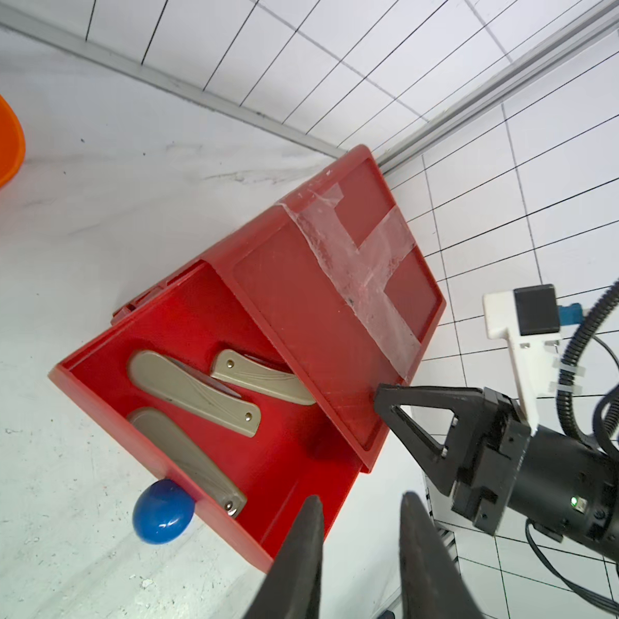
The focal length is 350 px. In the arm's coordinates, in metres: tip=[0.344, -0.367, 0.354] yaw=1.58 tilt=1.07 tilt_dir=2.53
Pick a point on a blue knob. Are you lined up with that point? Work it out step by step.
Blue knob: pixel (162, 509)
Going straight down, the gripper lands at: (161, 472)
Gap right in the picture ≈ 0.005 m
Gap up in the picture ≈ -0.018 m
Picture right, in the arm's axes = (cos(yaw), sin(yaw)) = (cos(1.58), sin(1.58)) = (-0.009, 1.000)
Picture up, in the arm's axes = (-sin(yaw), cos(yaw)) = (-1.000, -0.009)
Move = gap right · picture right + gap up · picture up = 0.005 · (-0.009, 1.000) + (-0.018) · (-1.000, -0.009) = (0.018, 0.005) m
Goal = tip + move = (0.344, -0.367) + (0.018, 0.005) = (0.362, -0.362) m
Distance to move = √(0.018² + 0.005²) = 0.019 m
Lined up (within 0.02 m)? 0.019 < 0.02, so yes
